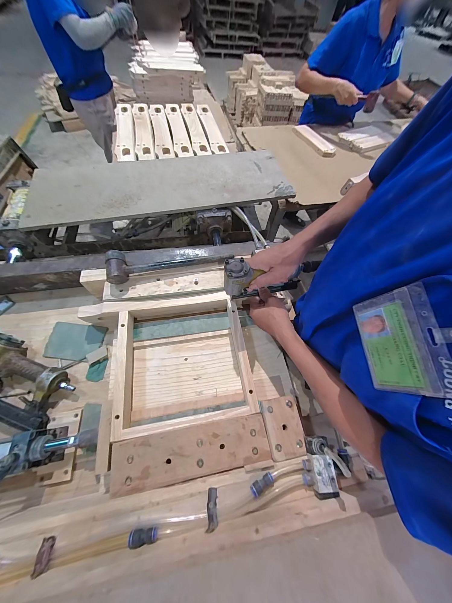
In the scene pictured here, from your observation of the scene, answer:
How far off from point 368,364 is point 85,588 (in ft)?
1.42

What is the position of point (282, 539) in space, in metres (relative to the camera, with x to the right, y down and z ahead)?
(0.075, 0.317, 0.265)

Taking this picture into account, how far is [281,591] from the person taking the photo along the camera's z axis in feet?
0.79

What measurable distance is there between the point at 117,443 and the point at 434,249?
530 mm

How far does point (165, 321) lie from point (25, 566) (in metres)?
0.42

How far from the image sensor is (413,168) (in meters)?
0.21

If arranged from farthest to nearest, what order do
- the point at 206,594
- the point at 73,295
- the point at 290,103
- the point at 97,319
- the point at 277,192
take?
the point at 290,103 > the point at 277,192 > the point at 73,295 > the point at 97,319 > the point at 206,594

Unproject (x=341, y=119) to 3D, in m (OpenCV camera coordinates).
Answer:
(0.702, -1.105, 1.209)

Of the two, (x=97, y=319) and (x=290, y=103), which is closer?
(x=97, y=319)

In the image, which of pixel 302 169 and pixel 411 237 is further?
pixel 302 169

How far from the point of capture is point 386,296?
21.9 cm

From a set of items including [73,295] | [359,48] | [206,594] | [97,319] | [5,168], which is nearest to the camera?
[206,594]

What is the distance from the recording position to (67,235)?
0.68 metres

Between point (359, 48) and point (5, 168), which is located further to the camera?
point (5, 168)

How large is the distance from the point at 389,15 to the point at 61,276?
1673mm

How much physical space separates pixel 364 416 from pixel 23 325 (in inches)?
31.13

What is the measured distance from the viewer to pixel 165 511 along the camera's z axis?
313 millimetres

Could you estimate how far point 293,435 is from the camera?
0.38 metres

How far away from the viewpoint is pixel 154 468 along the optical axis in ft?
1.15

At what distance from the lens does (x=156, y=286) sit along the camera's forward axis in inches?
20.73

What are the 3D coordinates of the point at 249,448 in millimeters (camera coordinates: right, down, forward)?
(44, 278, 378)

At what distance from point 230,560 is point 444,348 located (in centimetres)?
34.5

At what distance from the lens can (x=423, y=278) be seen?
185mm
